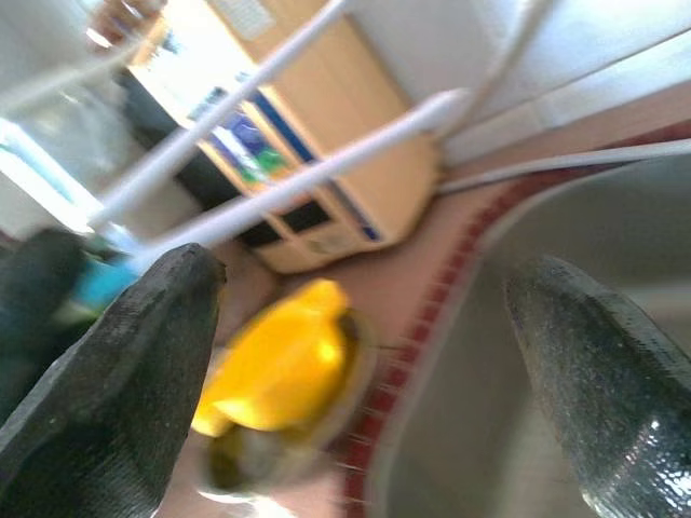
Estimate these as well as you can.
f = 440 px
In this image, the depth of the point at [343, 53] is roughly 0.405 metres.
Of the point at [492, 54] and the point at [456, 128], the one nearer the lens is the point at [492, 54].
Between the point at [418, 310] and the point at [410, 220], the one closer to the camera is the point at [418, 310].
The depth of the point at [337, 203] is 0.396 metres.
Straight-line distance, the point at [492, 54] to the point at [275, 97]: 0.204 metres.
